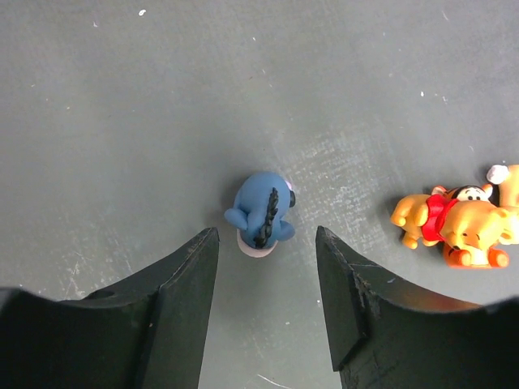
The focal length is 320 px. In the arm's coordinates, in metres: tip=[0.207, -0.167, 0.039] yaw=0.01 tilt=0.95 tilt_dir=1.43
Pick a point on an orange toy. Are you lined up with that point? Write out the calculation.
Orange toy: pixel (464, 224)
Going straight down, the gripper lands at: (265, 235)
Offset right in the picture ≈ 0.097 m
Offset up in the picture ≈ 0.004 m
Picture right, in the arm's axes = (cos(yaw), sin(yaw)) = (cos(0.01), sin(0.01)) = (1.000, 0.010)
Picture up, in the arm's axes = (-sin(yaw), cos(yaw)) = (-0.010, 1.000)
Move = offset right × picture right + offset up × picture up = 0.097 × (1.000, 0.010) + 0.004 × (-0.010, 1.000) = (0.097, 0.005) m
Target = tip + move = (0.207, -0.167) + (0.097, 0.005) = (0.304, -0.162) m
Length of the move = √(0.097² + 0.005²) = 0.097 m
Lined up (within 0.02 m)? 0.097 ≥ 0.02, so no
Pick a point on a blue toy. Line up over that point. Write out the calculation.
Blue toy: pixel (263, 198)
Going straight down, the gripper lands at: (265, 235)
Offset right in the picture ≈ -0.002 m
Offset up in the picture ≈ 0.017 m
Picture right, in the arm's axes = (cos(yaw), sin(yaw)) = (cos(0.01), sin(0.01)) = (1.000, 0.010)
Picture up, in the arm's axes = (-sin(yaw), cos(yaw)) = (-0.010, 1.000)
Move = offset right × picture right + offset up × picture up = -0.002 × (1.000, 0.010) + 0.017 × (-0.010, 1.000) = (-0.002, 0.017) m
Target = tip + move = (0.207, -0.167) + (-0.002, 0.017) = (0.205, -0.150) m
Length of the move = √((-0.002)² + 0.017²) = 0.017 m
Already lined up (within 0.02 m)? 0.017 < 0.02, so yes
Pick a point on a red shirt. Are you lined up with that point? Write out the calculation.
Red shirt: pixel (439, 204)
Going straight down, the gripper lands at: (265, 235)
Offset right in the picture ≈ 0.092 m
Offset up in the picture ≈ 0.015 m
Picture right, in the arm's axes = (cos(yaw), sin(yaw)) = (cos(0.01), sin(0.01)) = (1.000, 0.010)
Picture up, in the arm's axes = (-sin(yaw), cos(yaw)) = (-0.010, 1.000)
Move = offset right × picture right + offset up × picture up = 0.092 × (1.000, 0.010) + 0.015 × (-0.010, 1.000) = (0.092, 0.016) m
Target = tip + move = (0.207, -0.167) + (0.092, 0.016) = (0.299, -0.151) m
Length of the move = √(0.092² + 0.016²) = 0.093 m
Lined up (within 0.02 m)? 0.093 ≥ 0.02, so no
